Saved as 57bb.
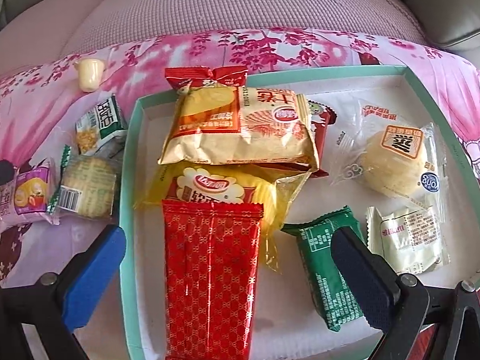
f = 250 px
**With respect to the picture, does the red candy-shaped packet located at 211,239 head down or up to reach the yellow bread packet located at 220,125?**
up

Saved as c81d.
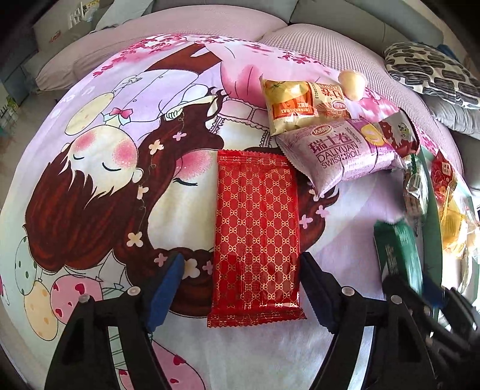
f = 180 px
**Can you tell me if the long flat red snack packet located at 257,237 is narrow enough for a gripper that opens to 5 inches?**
yes

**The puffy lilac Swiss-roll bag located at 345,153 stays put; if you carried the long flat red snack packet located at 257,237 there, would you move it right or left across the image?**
right

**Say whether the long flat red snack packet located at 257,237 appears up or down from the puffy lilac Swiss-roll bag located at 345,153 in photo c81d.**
down

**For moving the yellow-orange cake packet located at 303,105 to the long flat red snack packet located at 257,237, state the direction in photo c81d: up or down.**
down

